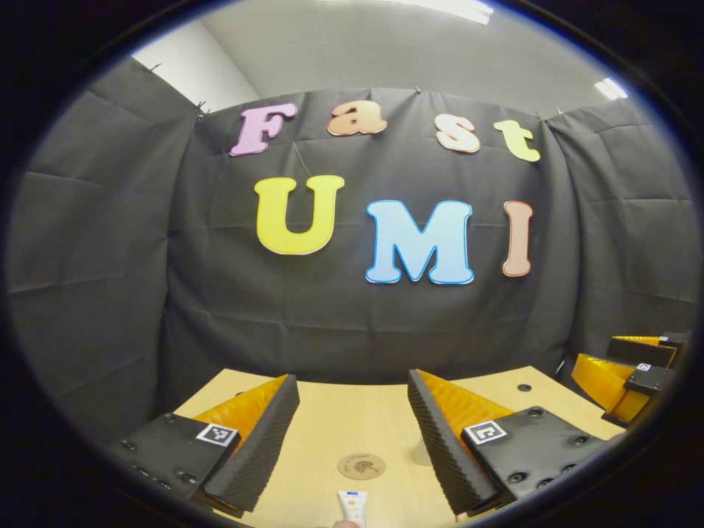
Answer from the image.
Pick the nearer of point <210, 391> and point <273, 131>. point <210, 391>
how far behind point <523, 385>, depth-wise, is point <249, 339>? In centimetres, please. 25.4 cm
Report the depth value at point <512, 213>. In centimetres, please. 63.8 cm
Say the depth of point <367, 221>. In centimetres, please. 69.4 cm
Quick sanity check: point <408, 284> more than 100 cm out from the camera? no
